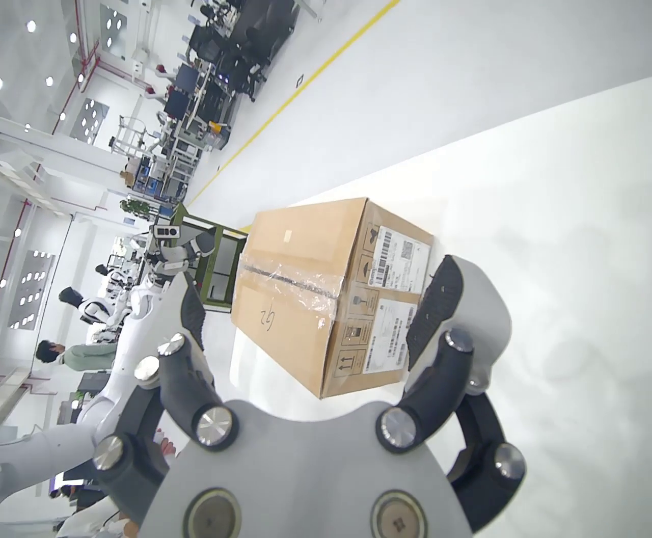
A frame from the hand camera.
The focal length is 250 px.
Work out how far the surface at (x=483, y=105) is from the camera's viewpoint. 96.3 cm.
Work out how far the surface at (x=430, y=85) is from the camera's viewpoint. 119.9 cm.
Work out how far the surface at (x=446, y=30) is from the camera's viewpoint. 119.5 cm.
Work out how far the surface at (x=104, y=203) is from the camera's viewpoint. 571.4 cm.
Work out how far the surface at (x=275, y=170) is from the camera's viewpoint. 238.6 cm.
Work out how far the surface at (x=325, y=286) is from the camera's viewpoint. 30.6 cm.
